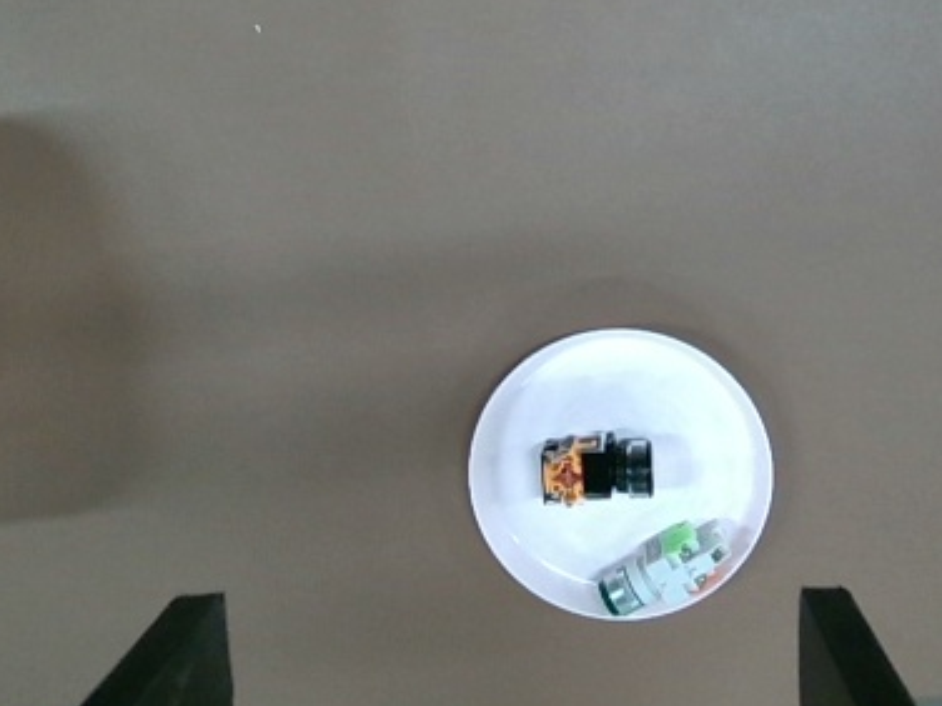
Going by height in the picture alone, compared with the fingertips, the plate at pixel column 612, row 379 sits higher.
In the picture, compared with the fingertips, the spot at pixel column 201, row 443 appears higher.
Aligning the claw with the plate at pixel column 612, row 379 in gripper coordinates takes 3.6 cm right and 6.5 cm down.
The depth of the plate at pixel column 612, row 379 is 59.6 cm.
